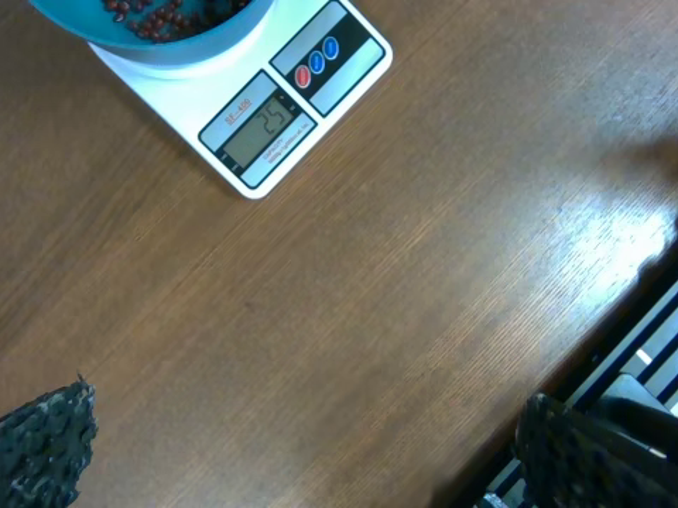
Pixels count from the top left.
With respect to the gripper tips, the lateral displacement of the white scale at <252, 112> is 4.4 centimetres to the left.
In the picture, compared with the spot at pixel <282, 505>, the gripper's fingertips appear higher.
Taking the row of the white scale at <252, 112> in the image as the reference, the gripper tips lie below it.
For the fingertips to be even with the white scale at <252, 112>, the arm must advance 26.6 centimetres.
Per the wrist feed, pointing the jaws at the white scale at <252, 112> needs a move up.
